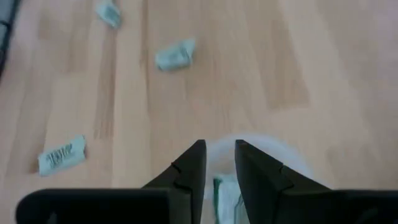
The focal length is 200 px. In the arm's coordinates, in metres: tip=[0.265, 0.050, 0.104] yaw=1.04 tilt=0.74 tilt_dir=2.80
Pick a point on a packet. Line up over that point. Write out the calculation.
Packet: pixel (227, 192)
Spot straight below the gripper: (228, 167)
Offset right in the image ≈ -0.002 m
Offset up in the image ≈ -0.026 m
Image right, in the arm's axes = (cos(yaw), sin(yaw)) = (cos(1.04), sin(1.04)) = (0.506, 0.862)
Image up, in the arm's axes = (-sin(yaw), cos(yaw)) = (-0.862, 0.506)
Move = offset right * image right + offset up * image up = -0.002 * (0.506, 0.862) + (-0.026) * (-0.862, 0.506) = (0.021, -0.015) m
New position = tip + move = (0.265, 0.050) + (0.021, -0.015) = (0.286, 0.035) m
Length of the move = sqrt(0.021^2 + (-0.015)^2) = 0.026 m
Lined up before the move (within 0.02 m)? 0.026 >= 0.02, so no
